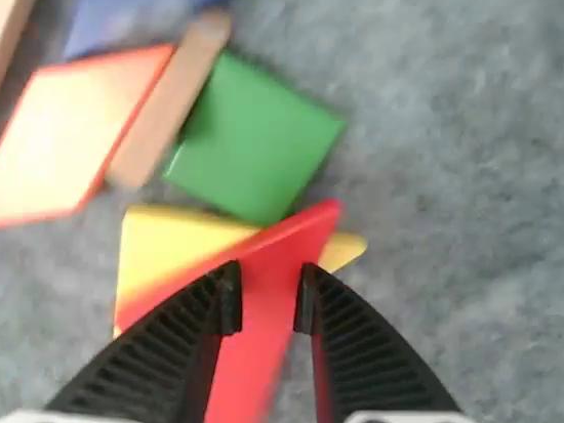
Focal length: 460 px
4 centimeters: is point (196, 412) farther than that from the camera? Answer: Yep
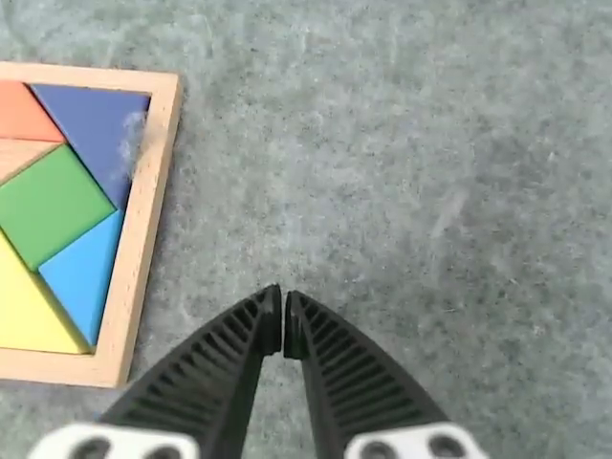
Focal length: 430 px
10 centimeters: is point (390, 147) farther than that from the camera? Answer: Yep
